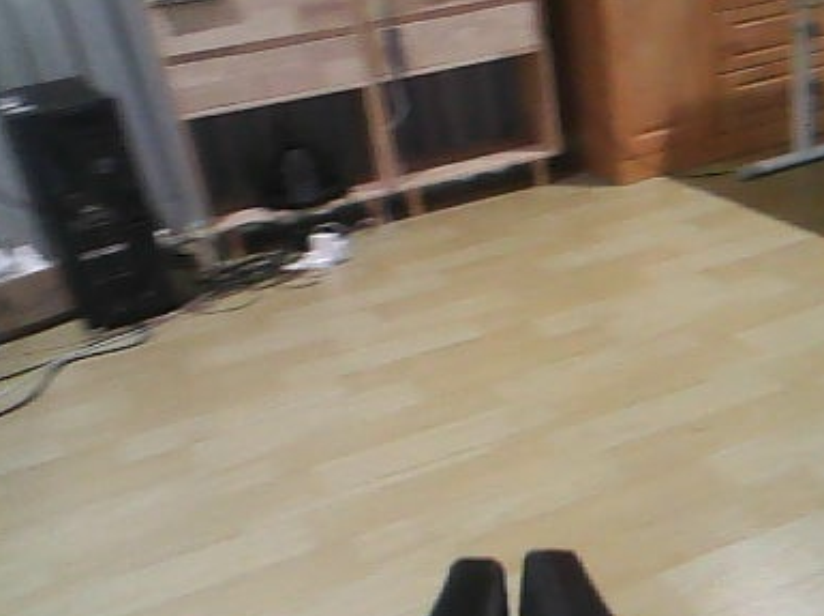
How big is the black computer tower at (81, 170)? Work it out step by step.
Physical size ≈ 68.9 cm
Opposite edges: (46, 81), (140, 318)
Size in the image = √((140 − 46)² + (318 − 81)²) = 255 px
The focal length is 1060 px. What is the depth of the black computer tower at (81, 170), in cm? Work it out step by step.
Distance from the camera = focal length × physical size ÷ size in the image = 1060 × 68.9 ÷ 255 = 286.4 cm
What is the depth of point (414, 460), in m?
2.03
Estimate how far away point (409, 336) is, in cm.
259.2
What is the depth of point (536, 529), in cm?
177.6
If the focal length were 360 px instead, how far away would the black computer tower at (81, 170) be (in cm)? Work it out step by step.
Distance from the camera = focal length × physical size ÷ size in the image = 360 × 68.9 ÷ 255 = 97.3 cm
